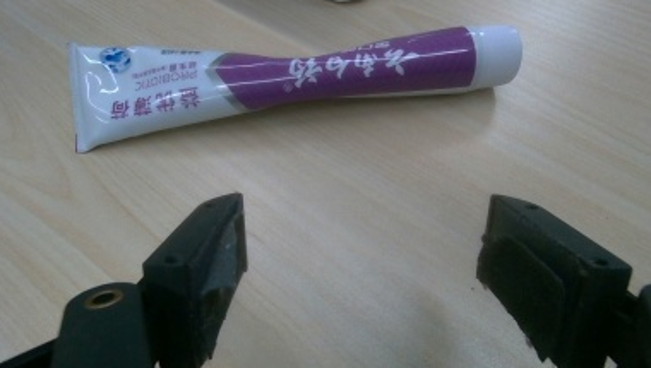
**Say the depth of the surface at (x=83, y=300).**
2.4 in

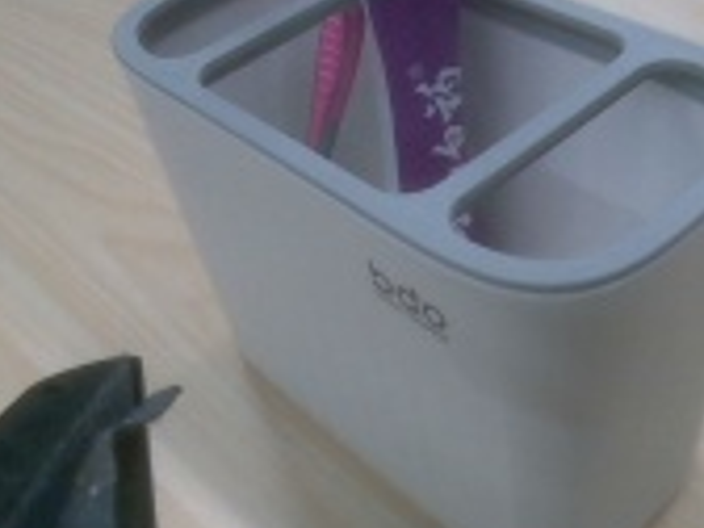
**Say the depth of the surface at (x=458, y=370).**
6.8 in

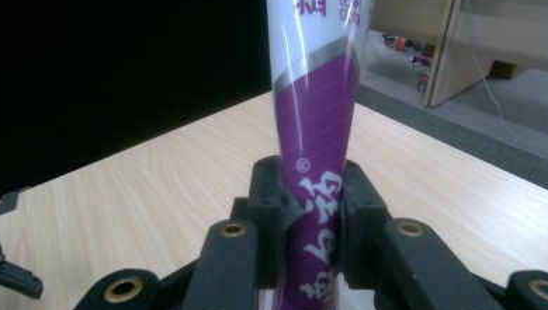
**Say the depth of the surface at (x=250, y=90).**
26.4 in

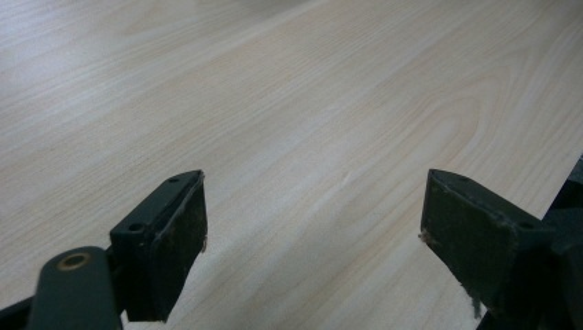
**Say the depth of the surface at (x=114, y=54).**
7.0 in

